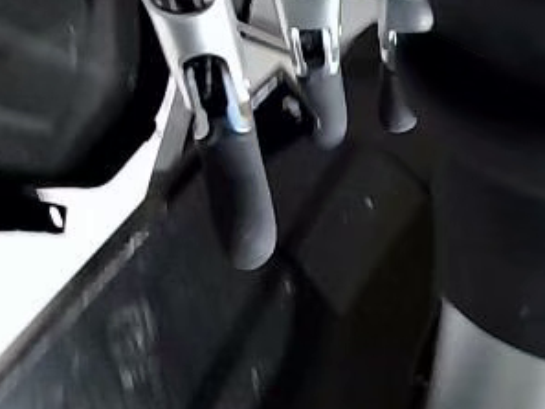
> Checking: how far is the spot at pixel x=505, y=44 from my camera right now?
A) 11.5 cm
B) 6.0 cm
C) 1.6 cm
D) 3.1 cm
B
> Work out how far the spot at pixel x=437, y=28 is from the camera's viewpoint.
A) 22.4 cm
B) 12.4 cm
C) 6.8 cm
C
> How far off is the spot at pixel x=525, y=142 from whoever took this picture?
A) 6.0 cm
B) 3.9 cm
A
> For this image, determine the depth of the spot at pixel x=459, y=175.
A) 15.8 cm
B) 24.1 cm
C) 10.4 cm
D) 6.8 cm
D
> Given 4 cm, is the spot at pixel x=518, y=387 nearer the camera than that?
A) No
B) Yes
A
> Along the viewing direction, how far away is the spot at pixel x=518, y=151?
A) 13.2 cm
B) 6.1 cm
C) 2.8 cm
B
> how far away is the spot at pixel x=336, y=121 from the camera in this shot
A) 10.6 cm
B) 21.1 cm
B
